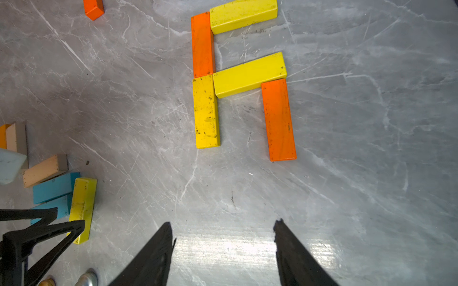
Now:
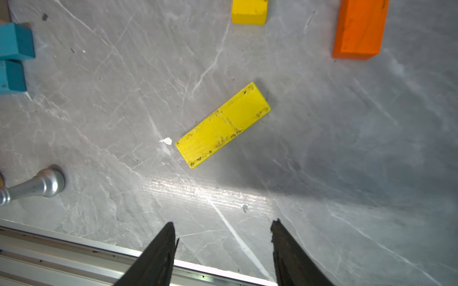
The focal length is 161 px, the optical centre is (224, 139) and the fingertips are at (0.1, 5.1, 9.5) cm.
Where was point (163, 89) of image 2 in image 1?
[161, 199]
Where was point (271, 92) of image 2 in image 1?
[234, 191]
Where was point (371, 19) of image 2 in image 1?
[284, 137]
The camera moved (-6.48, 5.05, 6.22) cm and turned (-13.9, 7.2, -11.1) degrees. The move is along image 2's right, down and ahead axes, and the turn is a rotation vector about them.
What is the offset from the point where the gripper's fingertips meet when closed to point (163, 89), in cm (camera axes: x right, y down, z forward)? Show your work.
Match in image 1: (161, 199)
Lens distortion: small, but non-square pixels can throw off triangulation
Depth ≈ 16.5 cm
Right of the camera ≈ -6.2 cm
Down from the camera ≈ -4.8 cm
Offset = (right, down, depth) - fingertips = (-6.2, -4.8, 16.5) - (0.1, 5.1, 9.5) = (-6.3, -9.9, 7.0) cm
Would the fingertips close on that exact spot? no
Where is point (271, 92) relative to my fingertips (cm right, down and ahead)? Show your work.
Match in image 1: (234, 191)
Lens distortion: small
Corrected for the turn = (234, 191) rotated by (13.9, -7.2, 11.1) degrees = (208, 150)
Parallax in x = 208 - 271 = -63 px
Pixels from centre = 208 - 224 = -16 px
Depth = (focal length * move right - pixels from centre * move ahead) / parallax = (161 * (-6.48) - (-16) * 6.22) / (-63) = (-1043.28 - (-99.52)) / (-63) = -943.76 / (-63) = 15.0 cm
Right of the camera ≈ 4.4 cm
Down from the camera ≈ -4.1 cm
Offset = (right, down, depth) - fingertips = (4.4, -4.1, 15.0) - (0.1, 5.1, 9.5) = (4.3, -9.2, 5.5) cm
Would the fingertips close on that exact spot? no
